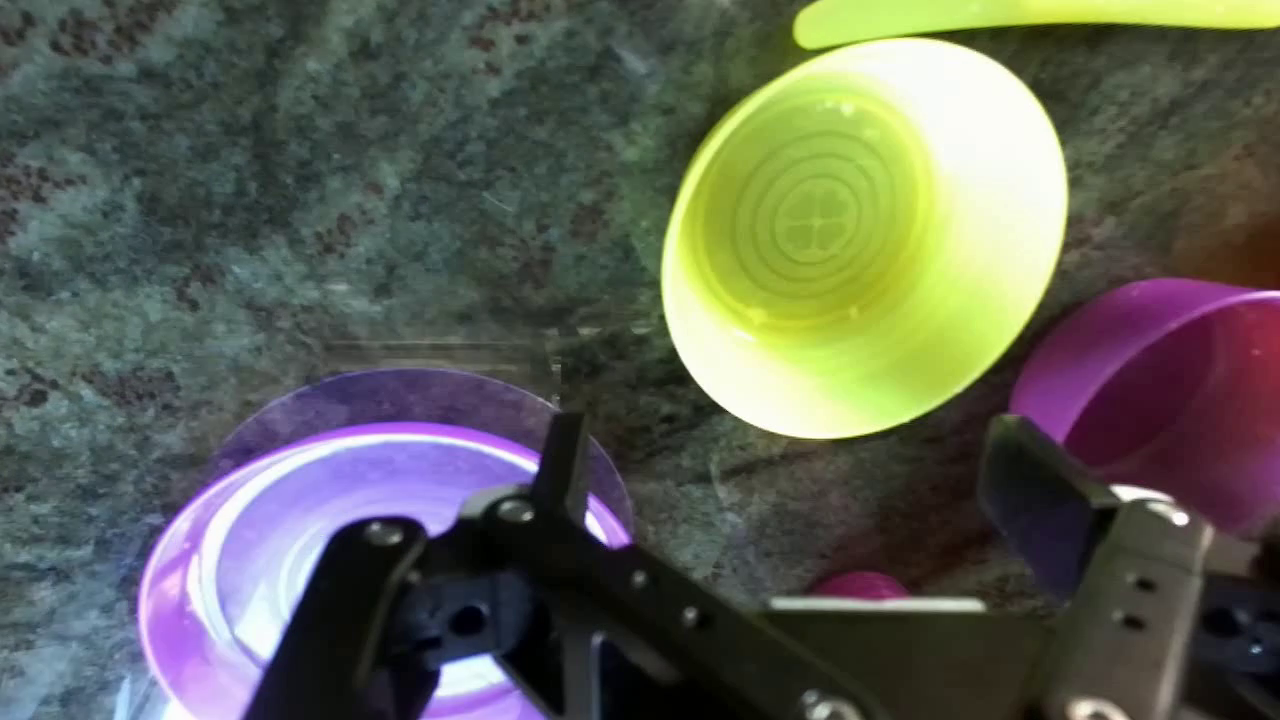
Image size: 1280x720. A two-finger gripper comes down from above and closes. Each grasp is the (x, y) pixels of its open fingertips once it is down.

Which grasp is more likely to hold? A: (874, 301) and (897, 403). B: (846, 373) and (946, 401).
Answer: A

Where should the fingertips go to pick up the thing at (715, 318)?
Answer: [[696, 396], [760, 325]]

